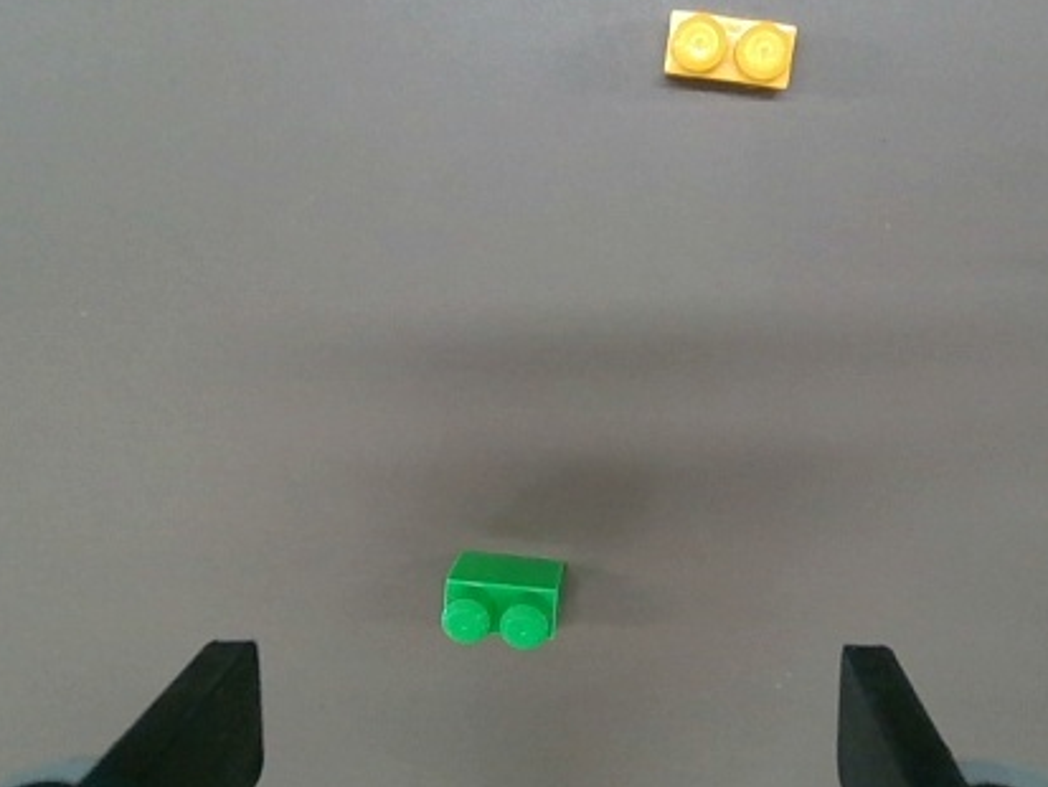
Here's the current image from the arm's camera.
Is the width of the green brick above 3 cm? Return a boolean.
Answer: true
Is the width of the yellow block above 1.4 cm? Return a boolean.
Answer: true
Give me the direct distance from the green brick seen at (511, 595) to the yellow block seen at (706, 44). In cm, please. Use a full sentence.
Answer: The yellow block seen at (706, 44) lies at a distance from the green brick seen at (511, 595) of about 31.4 cm.
